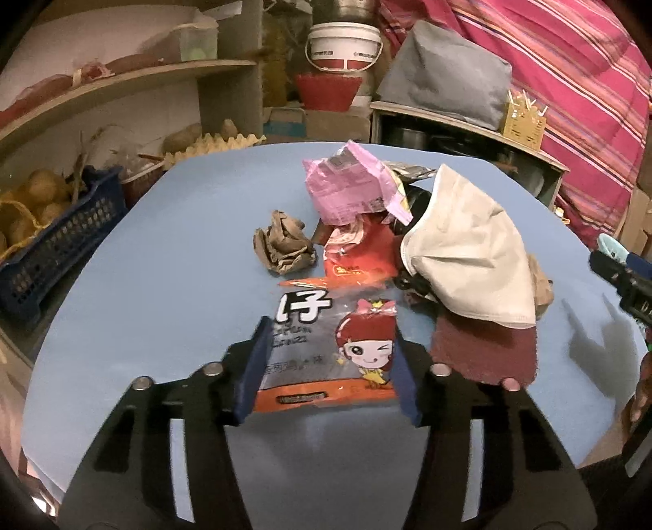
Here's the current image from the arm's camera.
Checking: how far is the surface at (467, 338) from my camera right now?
Approximately 0.134 m
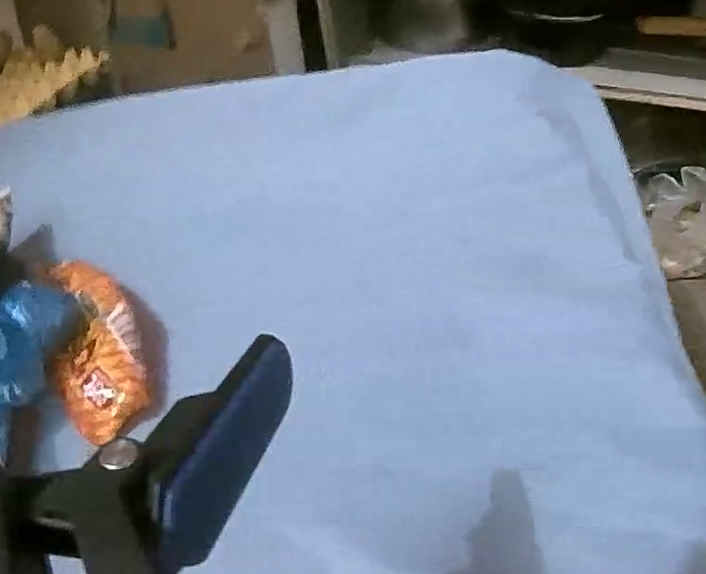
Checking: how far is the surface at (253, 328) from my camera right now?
Approximately 0.282 m
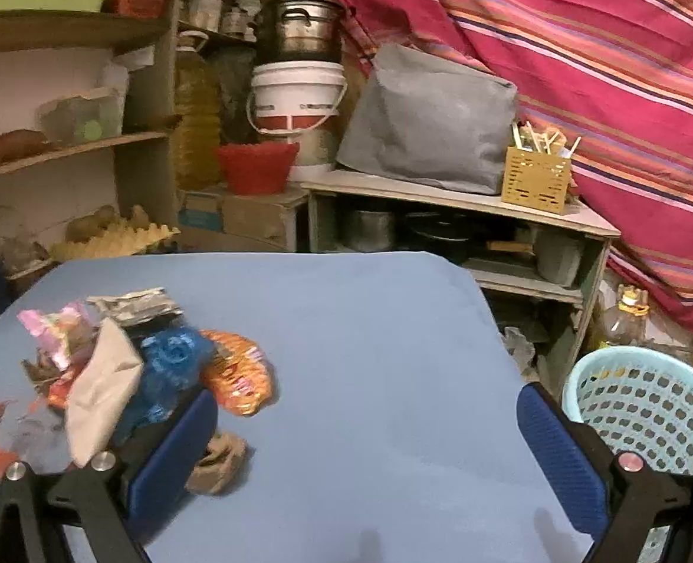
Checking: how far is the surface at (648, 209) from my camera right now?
Approximately 0.874 m
